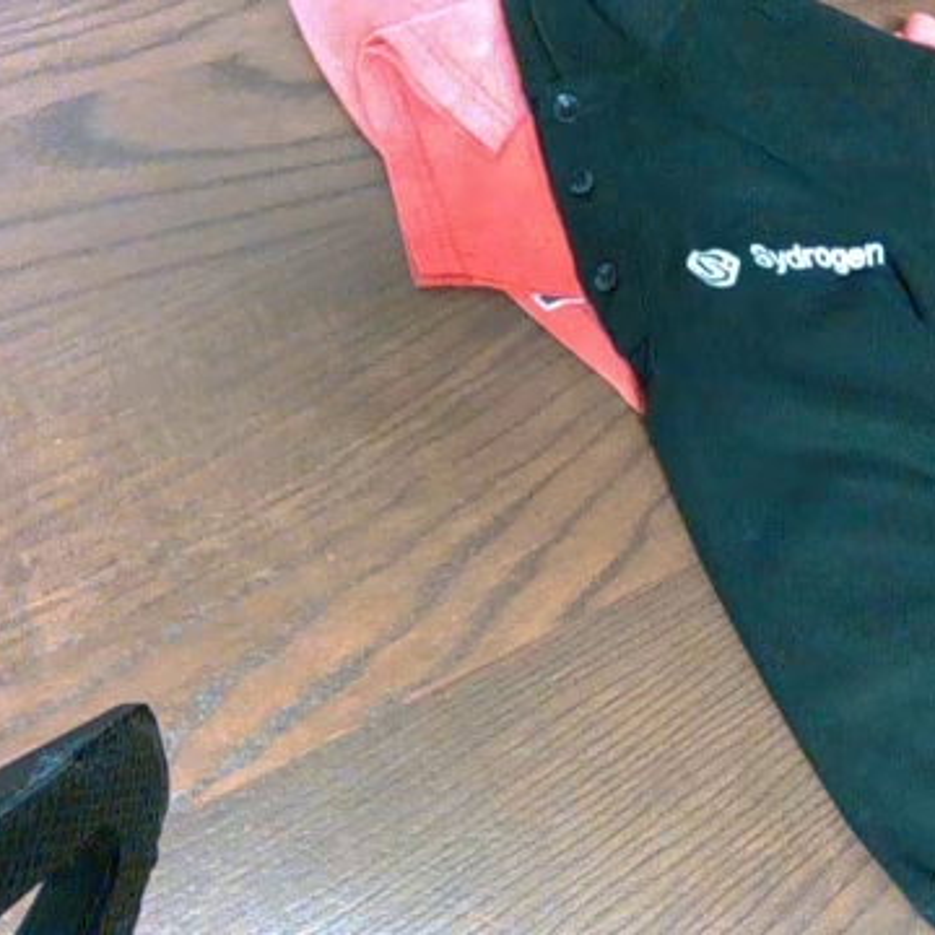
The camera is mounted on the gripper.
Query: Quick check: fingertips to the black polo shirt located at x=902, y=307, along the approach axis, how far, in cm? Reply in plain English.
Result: Depth-wise, along the approach, the black polo shirt located at x=902, y=307 lies in front of the fingers by 28.0 centimeters.
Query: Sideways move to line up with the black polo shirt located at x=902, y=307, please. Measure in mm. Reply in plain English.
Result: The lateral move that lines the hand up with the black polo shirt located at x=902, y=307 is 139 millimeters right.
